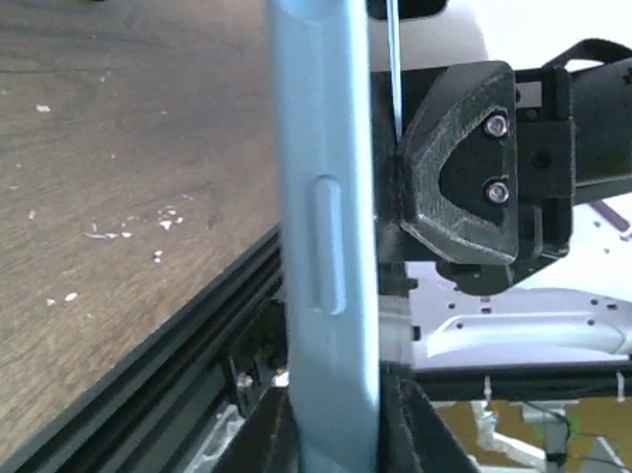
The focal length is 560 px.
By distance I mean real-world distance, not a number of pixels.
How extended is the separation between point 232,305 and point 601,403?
63.7 centimetres

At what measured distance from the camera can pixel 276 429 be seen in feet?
0.244

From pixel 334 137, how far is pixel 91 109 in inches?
12.38

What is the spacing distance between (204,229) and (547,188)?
33.1cm

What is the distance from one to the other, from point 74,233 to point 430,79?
229 mm

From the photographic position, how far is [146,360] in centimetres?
37.7

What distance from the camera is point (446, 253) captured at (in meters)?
0.161

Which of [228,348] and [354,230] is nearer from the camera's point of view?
[354,230]

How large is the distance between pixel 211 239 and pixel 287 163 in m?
0.418

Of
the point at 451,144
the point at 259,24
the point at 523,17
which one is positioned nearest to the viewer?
the point at 451,144

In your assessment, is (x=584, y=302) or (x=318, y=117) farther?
(x=584, y=302)

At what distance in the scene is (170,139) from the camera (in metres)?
0.431

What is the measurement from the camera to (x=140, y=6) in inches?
15.98

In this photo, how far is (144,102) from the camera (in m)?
0.401

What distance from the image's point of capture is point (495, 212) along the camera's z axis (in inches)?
6.80

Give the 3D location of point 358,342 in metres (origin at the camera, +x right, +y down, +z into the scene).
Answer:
(0.006, 0.014, 0.076)

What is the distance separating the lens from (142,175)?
39.1cm

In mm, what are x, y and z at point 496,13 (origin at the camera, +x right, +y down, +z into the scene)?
(237, -293, 703)

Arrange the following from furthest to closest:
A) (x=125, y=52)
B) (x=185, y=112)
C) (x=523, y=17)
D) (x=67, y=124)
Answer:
(x=523, y=17) → (x=185, y=112) → (x=125, y=52) → (x=67, y=124)

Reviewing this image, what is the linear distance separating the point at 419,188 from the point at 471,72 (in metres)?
0.059

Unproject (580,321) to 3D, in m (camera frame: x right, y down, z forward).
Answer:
(0.224, 0.072, 0.463)

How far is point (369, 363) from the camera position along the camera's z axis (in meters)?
0.077

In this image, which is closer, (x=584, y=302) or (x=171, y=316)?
(x=171, y=316)
